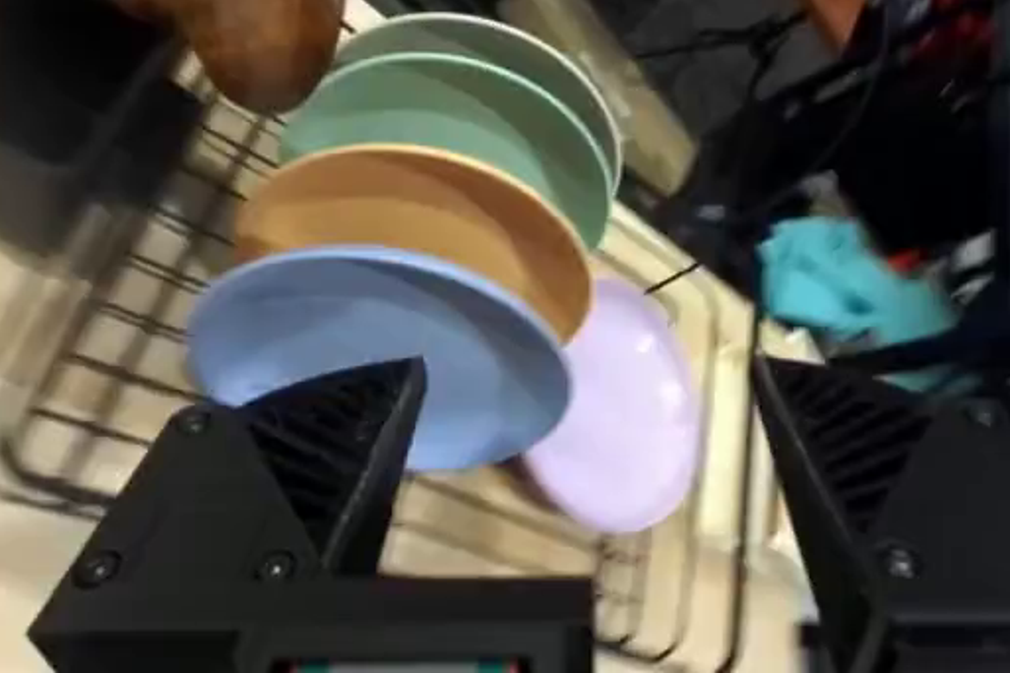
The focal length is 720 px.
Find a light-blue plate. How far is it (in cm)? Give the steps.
Position in the image: (333, 307)
Opposite edges: (209, 288), (564, 413)
Span in pixels = sqrt((564 - 209)**2 + (413 - 288)**2) = 376 px
Actual span ~ 15.9 cm
Depth = focal length * actual span / span in pixels = 720 * 15.9 / 376 = 30.4 cm
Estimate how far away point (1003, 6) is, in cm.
237.5
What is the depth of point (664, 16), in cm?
244.5
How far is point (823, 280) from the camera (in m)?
2.141
